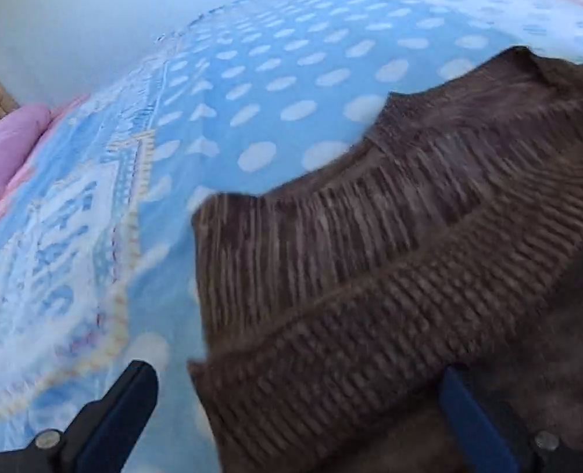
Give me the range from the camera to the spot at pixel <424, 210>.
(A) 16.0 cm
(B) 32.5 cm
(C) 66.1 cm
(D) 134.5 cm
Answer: A
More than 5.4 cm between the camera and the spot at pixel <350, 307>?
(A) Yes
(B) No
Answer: A
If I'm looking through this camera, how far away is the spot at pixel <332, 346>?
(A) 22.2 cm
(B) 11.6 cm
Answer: B
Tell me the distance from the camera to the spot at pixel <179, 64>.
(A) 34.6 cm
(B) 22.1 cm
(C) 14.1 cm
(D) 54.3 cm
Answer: D
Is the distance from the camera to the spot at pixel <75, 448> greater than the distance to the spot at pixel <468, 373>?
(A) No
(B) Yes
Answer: A
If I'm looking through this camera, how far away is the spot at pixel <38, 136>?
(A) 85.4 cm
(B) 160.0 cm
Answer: A
